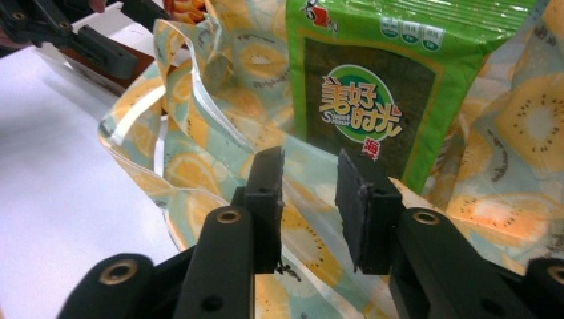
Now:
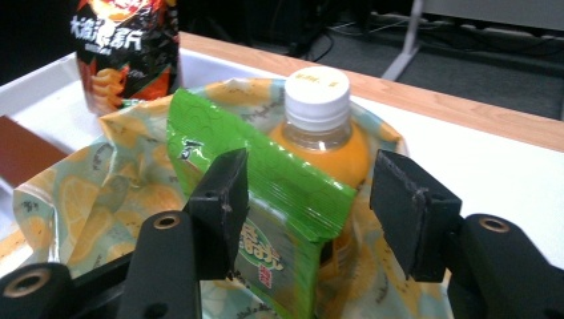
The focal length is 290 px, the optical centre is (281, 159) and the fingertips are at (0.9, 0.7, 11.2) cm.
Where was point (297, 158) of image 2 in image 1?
out of view
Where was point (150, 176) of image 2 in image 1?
[236, 79]
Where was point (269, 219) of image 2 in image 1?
[408, 53]
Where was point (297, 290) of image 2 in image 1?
[417, 150]
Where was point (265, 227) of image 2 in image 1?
[395, 73]
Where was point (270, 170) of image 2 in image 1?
out of view
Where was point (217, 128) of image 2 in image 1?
out of view
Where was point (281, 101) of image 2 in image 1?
out of view
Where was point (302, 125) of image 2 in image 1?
out of view
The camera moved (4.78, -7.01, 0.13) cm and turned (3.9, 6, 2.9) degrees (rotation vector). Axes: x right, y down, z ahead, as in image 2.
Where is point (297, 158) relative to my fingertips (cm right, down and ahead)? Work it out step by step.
Same point in image 1: out of view, so can't triangulate
Depth by eye ≈ 12.0 cm
Right of the camera = (x - centre x) × depth / focal length = (297 - 281) × 12.0 / 290 = 0.7 cm
Down from the camera = (y - centre y) × depth / focal length = (158 - 159) × 12.0 / 290 = 0.0 cm
From the fingertips = (right, down, depth) - fingertips = (0.7, 0.0, 12.0) - (0.9, 0.7, 11.2) = (-0.2, -0.7, 0.8) cm
Between the fingers? maybe
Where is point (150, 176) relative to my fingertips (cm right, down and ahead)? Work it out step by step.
Same point in image 1: (236, 79)
Lens distortion: small
Corrected for the turn = (236, 79) rotated by (-3.9, -6, -2.9) degrees = (202, 101)
Disparity in y = 101 - 176 = -75 px
Pixels from centre = 101 - 159 = -58 px
Depth = (focal length × move down - pixels from centre × move ahead) / disparity = (290 × (-7.01) - (-58) × 0.13) / (-75) = (-2032.9 - (-7.54)) / (-75) = -2025.36 / (-75) = 27.0 cm
Right of the camera = (x - centre x) × depth / focal length = (150 - 281) × 27.0 / 290 = -12.2 cm
Down from the camera = (y - centre y) × depth / focal length = (176 - 159) × 27.0 / 290 = 1.6 cm
From the fingertips = (right, down, depth) - fingertips = (-12.2, 1.6, 27.0) - (0.9, 0.7, 11.2) = (-13.1, 0.9, 15.8) cm
Between the fingers? no
